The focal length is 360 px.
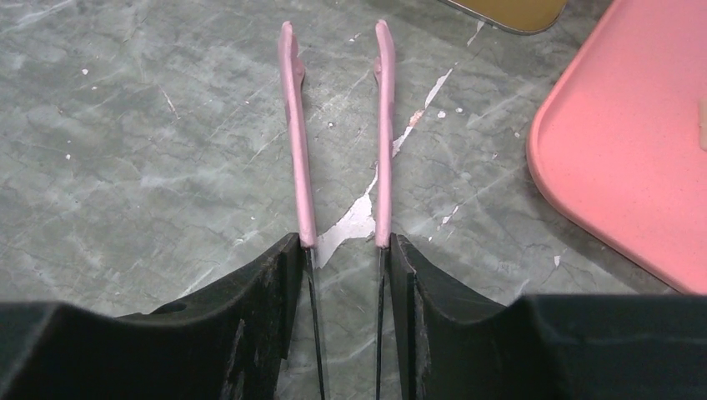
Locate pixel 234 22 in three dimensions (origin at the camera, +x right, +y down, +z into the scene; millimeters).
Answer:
(-64, -90, 183)

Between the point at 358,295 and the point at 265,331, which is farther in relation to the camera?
the point at 358,295

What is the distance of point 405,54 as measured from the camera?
0.178 meters

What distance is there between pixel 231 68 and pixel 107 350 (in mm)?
161

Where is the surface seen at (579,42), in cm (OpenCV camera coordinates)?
(11.1, -7.9, 18.0)

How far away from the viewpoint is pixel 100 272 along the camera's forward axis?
152 mm

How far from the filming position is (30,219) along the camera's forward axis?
15.8 centimetres

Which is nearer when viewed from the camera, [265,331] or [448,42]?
[265,331]

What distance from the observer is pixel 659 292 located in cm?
14.9

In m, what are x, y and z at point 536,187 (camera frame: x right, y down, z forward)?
(0.079, -0.005, 0.161)

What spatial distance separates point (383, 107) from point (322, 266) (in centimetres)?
7.5

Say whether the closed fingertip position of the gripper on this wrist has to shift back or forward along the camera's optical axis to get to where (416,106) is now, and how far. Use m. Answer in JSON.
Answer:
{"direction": "forward", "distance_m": 0.022}

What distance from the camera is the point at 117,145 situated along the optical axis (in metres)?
0.167

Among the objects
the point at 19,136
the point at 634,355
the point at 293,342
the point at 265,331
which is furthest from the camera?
the point at 19,136

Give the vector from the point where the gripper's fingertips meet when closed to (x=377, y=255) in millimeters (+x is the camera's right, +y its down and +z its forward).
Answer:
(13, 5, 4)

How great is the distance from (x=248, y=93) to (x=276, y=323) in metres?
0.113

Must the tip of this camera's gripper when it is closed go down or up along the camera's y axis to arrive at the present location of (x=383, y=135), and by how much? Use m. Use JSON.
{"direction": "up", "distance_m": 0.047}

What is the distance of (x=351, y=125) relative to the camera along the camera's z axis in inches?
6.64

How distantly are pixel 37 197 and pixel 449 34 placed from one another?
0.208 meters

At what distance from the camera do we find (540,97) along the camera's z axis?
17.2cm

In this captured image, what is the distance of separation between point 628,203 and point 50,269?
250 millimetres

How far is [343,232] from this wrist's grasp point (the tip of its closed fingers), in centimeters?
0.8

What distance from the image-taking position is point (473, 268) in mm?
152

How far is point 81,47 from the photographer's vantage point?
0.590ft

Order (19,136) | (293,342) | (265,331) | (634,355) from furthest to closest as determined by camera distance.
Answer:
(19,136), (293,342), (265,331), (634,355)

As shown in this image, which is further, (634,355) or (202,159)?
(202,159)

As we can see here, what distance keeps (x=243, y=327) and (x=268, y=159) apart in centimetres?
9.9
